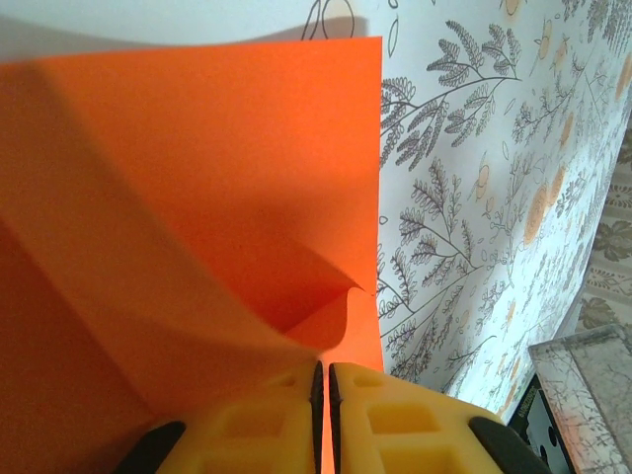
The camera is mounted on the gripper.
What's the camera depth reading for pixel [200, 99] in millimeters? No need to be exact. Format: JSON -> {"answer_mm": 55}
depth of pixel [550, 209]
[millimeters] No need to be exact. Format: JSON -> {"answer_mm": 261}
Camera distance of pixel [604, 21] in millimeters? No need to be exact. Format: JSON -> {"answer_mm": 230}
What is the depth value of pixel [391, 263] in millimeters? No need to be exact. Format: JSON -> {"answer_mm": 113}
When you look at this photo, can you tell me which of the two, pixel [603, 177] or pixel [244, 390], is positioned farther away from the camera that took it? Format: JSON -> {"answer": "pixel [603, 177]"}
